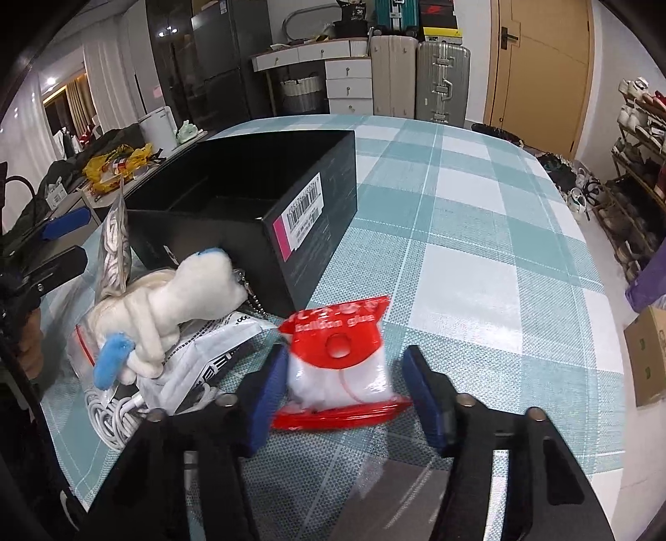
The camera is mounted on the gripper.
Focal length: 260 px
Between the white plush toy at (x=175, y=299) and the point at (x=482, y=354), the distance is 165 mm.
From the camera, the checked table at (x=479, y=249) is more distant than the red-and-white glue pack at (x=341, y=366) by 75 mm.
Comparing how far the white plush toy at (x=175, y=299) and the open black box at (x=266, y=200) are from the camera, the farther is the open black box.
In this photo, of the point at (x=482, y=354) and the white printed bag at (x=204, y=354), the more distant one is the point at (x=482, y=354).
The point at (x=478, y=325) is at a depth of 141 mm.
